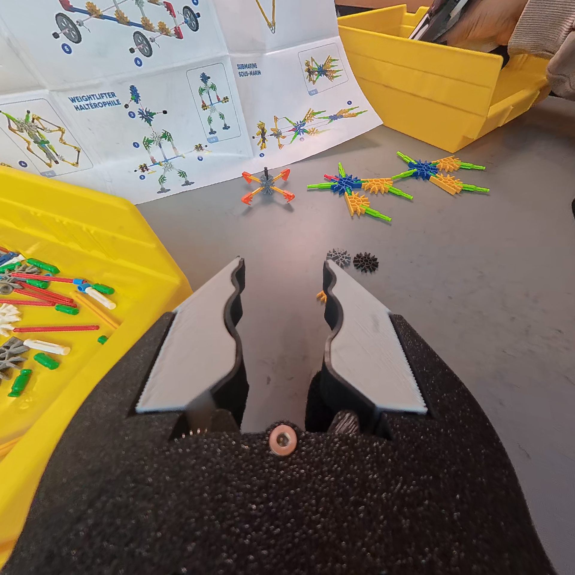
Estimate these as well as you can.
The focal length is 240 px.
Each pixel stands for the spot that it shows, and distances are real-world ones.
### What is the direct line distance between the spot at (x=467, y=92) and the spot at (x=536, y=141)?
17 centimeters.

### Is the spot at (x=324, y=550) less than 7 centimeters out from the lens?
Yep.

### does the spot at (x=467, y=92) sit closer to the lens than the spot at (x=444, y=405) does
Nope.

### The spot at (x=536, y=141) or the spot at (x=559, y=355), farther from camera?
The spot at (x=536, y=141).

